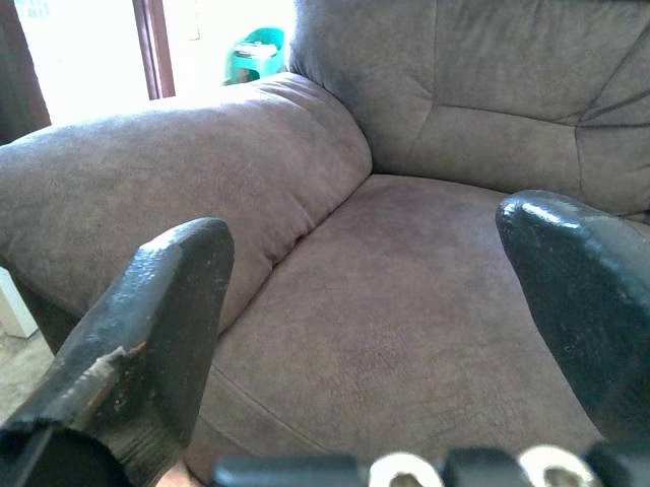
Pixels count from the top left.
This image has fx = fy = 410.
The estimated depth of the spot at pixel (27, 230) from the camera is 12.4 in.
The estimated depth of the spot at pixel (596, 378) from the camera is 2.8 in.
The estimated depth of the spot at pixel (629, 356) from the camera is 2.5 in.
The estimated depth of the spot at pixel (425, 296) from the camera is 15.6 in.
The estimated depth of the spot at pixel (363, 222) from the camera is 20.7 in.
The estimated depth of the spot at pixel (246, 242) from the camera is 15.4 in.
